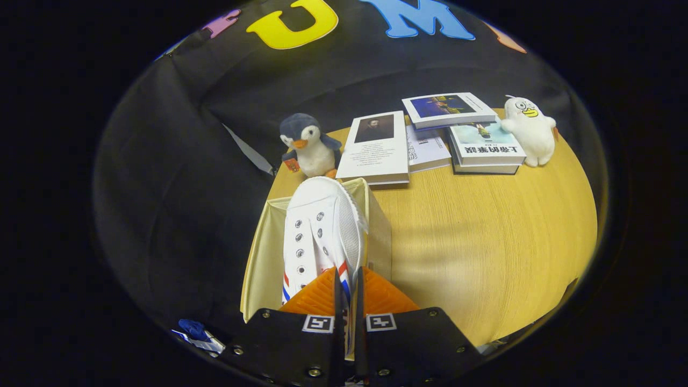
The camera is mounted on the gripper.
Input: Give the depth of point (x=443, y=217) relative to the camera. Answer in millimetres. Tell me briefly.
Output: In this image, the depth of point (x=443, y=217) is roughly 325 millimetres.
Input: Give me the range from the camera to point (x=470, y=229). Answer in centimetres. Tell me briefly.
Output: From where the picture was taken, point (x=470, y=229) is about 28.6 centimetres away.
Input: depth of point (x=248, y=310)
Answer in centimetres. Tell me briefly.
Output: The camera is separated from point (x=248, y=310) by 19.4 centimetres.
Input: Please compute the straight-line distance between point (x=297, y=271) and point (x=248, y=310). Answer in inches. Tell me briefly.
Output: The 3D distance between point (x=297, y=271) and point (x=248, y=310) comes to 7.2 inches.
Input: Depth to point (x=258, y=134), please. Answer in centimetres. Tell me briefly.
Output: From where the picture was taken, point (x=258, y=134) is about 77.8 centimetres away.
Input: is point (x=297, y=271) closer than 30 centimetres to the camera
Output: yes
